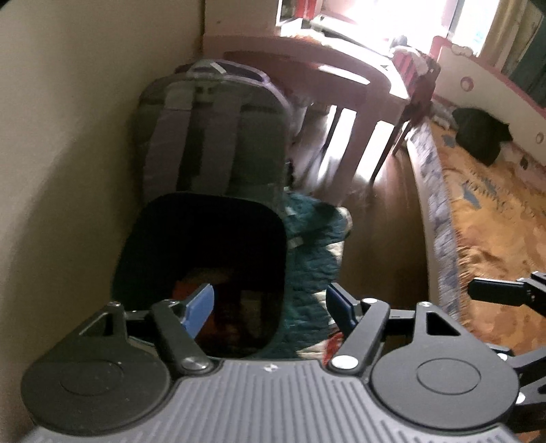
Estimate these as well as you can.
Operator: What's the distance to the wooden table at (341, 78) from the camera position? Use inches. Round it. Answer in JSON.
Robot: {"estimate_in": 21}
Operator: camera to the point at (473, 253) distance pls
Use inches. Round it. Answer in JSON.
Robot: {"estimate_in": 27}
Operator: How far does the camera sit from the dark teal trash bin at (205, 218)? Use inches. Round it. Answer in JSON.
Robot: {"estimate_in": 16}
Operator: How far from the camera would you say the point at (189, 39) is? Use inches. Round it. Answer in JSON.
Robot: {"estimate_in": 19}
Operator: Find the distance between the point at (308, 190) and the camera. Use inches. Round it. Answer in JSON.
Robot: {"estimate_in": 51}
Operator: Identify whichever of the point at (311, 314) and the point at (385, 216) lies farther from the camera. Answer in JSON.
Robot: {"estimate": "point at (385, 216)"}
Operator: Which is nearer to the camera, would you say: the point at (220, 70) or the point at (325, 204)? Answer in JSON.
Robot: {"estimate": "point at (220, 70)"}
